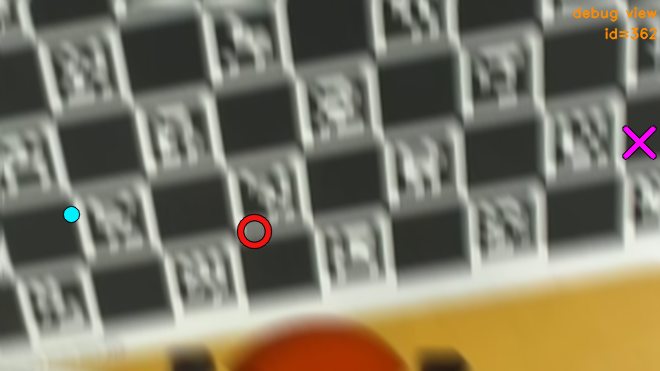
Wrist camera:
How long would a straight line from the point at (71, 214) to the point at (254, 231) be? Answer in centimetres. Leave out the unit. 4.8
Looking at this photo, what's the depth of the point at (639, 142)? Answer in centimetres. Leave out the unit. 26.0
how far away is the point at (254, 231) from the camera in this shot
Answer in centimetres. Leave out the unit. 24.7
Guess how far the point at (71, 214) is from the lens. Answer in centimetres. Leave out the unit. 23.7
